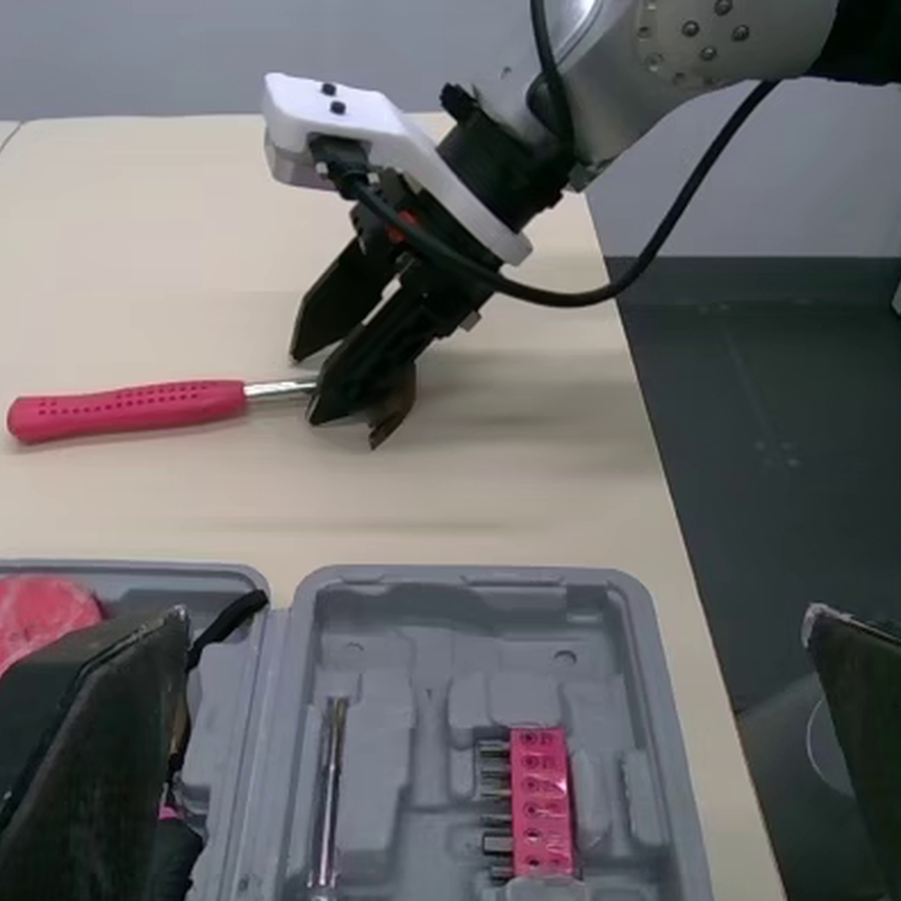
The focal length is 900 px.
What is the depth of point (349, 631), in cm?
29.9
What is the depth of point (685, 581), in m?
0.33
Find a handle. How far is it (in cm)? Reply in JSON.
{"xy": [39, 419], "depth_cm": 37.5}
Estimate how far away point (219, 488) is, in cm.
36.1
